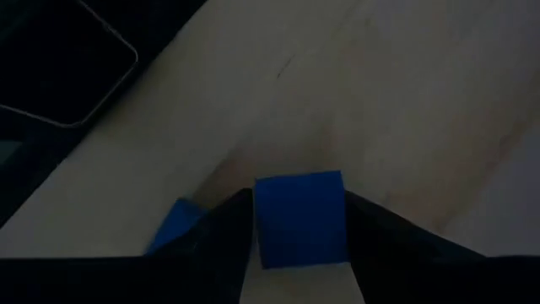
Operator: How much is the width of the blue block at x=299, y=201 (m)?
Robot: 0.031
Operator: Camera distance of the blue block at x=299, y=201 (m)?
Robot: 0.096
